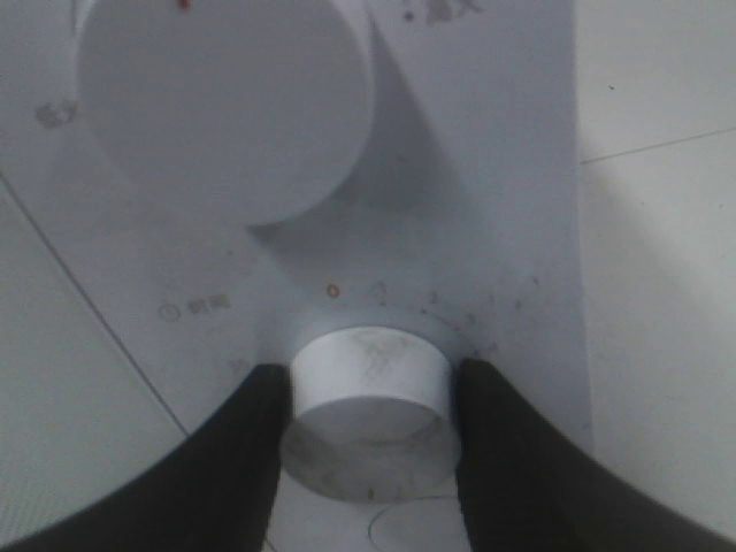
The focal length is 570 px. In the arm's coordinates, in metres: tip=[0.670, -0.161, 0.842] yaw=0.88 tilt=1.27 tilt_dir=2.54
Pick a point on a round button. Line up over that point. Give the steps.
Round button: pixel (231, 106)
Spot straight below the gripper: (369, 402)
Gap right in the image ~ 0.002 m
Gap up in the image ~ -0.005 m, after correcting for the viewing angle (in raw pixels, the point is above the landing spot)
Image right, in the arm's axes = (cos(yaw), sin(yaw)) = (cos(0.88), sin(0.88)) = (0.637, 0.771)
Image up, in the arm's axes = (-sin(yaw), cos(yaw)) = (-0.771, 0.637)
Move = gap right * image right + gap up * image up = 0.002 * (0.637, 0.771) + (-0.005) * (-0.771, 0.637) = (0.005, -0.002) m
Target = tip + move = (0.670, -0.161) + (0.005, -0.002) = (0.675, -0.163) m
Distance to move = sqrt(0.005**2 + (-0.002)**2) = 0.005 m
Lined up before the move (within 0.02 m)? 0.005 < 0.02, so yes
